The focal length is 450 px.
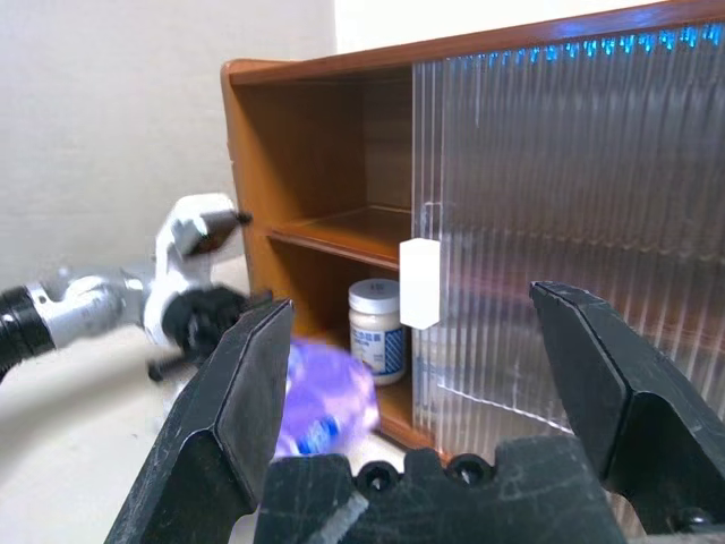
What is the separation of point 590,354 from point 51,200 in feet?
2.522

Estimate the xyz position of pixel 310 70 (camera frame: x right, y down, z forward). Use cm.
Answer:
(-3.2, -13.9, 30.6)

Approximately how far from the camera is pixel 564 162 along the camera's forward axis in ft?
0.757

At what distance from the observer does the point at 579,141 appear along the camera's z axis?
0.735ft

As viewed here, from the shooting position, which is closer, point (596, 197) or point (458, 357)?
point (596, 197)

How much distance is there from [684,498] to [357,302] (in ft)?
1.087

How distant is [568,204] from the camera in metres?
0.234

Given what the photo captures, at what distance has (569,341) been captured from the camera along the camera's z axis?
0.289ft

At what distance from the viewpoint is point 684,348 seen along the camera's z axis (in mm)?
213

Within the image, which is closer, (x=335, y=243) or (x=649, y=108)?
(x=649, y=108)

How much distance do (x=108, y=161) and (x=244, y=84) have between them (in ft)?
1.390

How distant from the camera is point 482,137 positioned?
0.256 metres

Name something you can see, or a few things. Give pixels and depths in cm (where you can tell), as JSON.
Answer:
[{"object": "inner shelf", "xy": [340, 231]}, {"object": "white door handle", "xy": [419, 282], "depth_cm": 29.1}]

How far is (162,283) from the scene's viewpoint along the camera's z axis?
0.345m

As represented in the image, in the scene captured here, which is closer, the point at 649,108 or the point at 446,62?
the point at 649,108

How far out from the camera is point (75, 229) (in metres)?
0.684

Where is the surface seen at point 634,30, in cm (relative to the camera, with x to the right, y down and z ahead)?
(11.7, -10.2, 18.5)

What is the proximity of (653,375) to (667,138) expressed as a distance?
17.9cm
